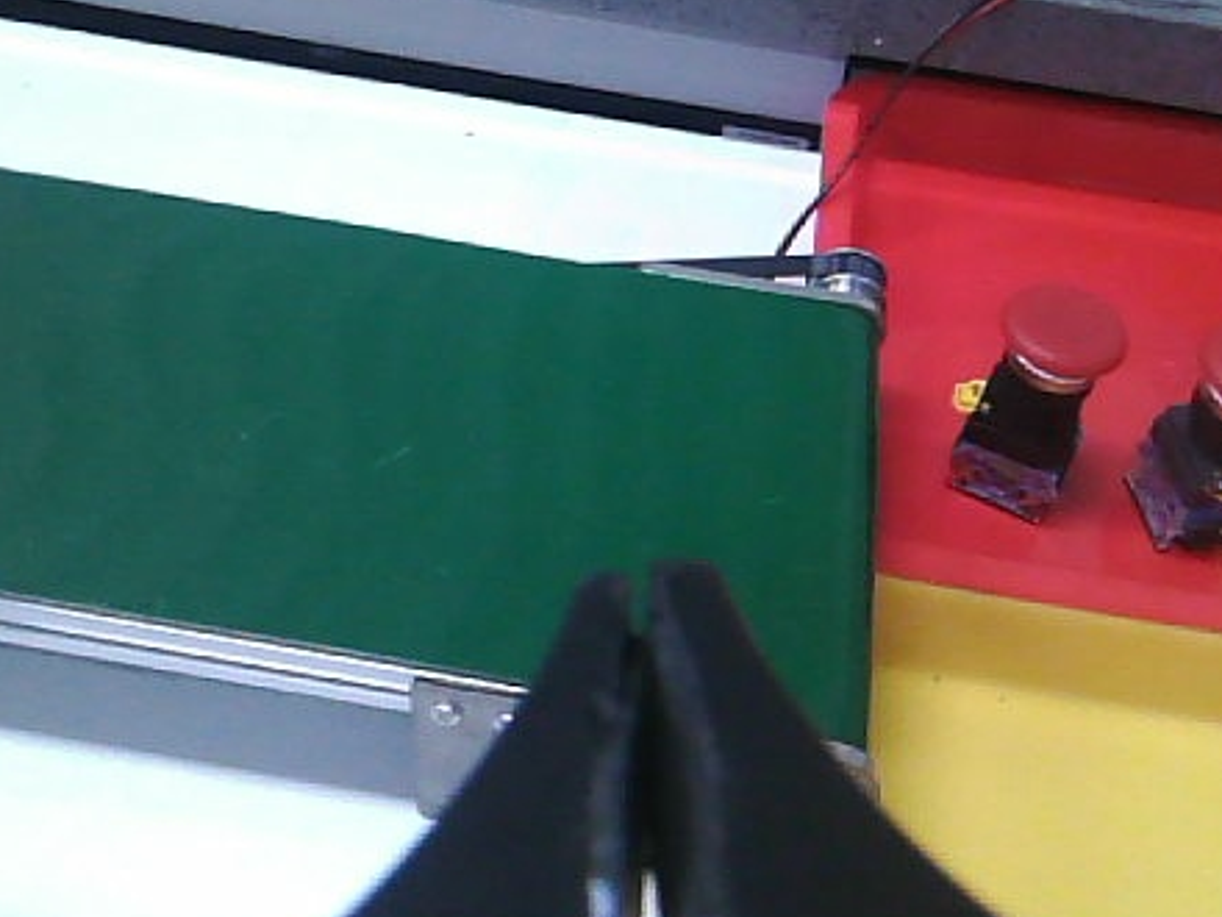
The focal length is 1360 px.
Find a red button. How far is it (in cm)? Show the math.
Location: (1065, 329)
Opposite edges: (1003, 311), (1124, 351)
Apparent span = √((1124 − 1003)² + (351 − 311)²) = 127 px
Physical span ≈ 3.7 cm
Distance = focal length × physical span / apparent span = 1360 × 3.7 / 127 = 39.6 cm
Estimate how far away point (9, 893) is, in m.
0.353
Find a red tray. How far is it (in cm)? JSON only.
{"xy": [990, 190], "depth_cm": 58.2}
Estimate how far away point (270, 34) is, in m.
0.608
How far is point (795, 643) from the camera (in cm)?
34.3
